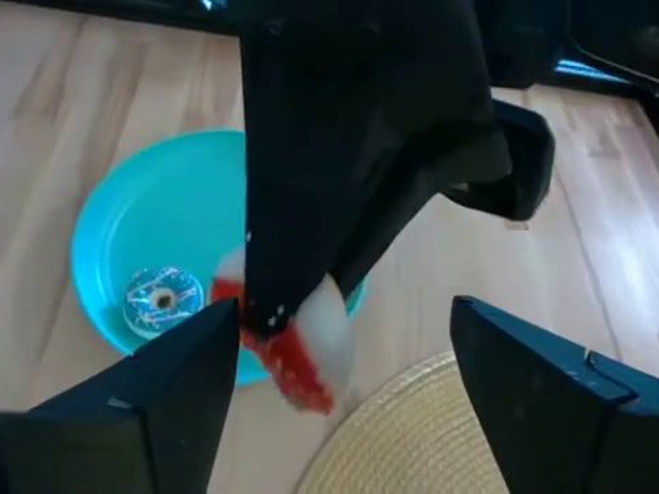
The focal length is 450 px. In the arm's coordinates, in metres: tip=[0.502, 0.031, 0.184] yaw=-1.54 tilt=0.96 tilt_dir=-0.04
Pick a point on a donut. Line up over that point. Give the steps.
Donut: at (288, 360)
Where the gripper would land: (299, 454)
Offset right in the picture ≈ -0.016 m
Offset up in the picture ≈ -0.011 m, after correcting for the viewing angle (in raw pixels, the point is above the landing spot)
Picture right, in the arm's axes = (cos(yaw), sin(yaw)) = (cos(-1.54), sin(-1.54)) = (0.031, -1.000)
Picture up, in the arm's axes = (-sin(yaw), cos(yaw)) = (1.000, 0.031)
Move = offset right · picture right + offset up · picture up = -0.016 · (0.031, -1.000) + (-0.011) · (1.000, 0.031) = (-0.011, 0.016) m
New position = tip + move = (0.502, 0.031) + (-0.011, 0.016) = (0.491, 0.047) m
Distance to move = √((-0.011)² + 0.016²) = 0.019 m
Lined up before moving (within 0.02 m)? 0.019 < 0.02, so yes
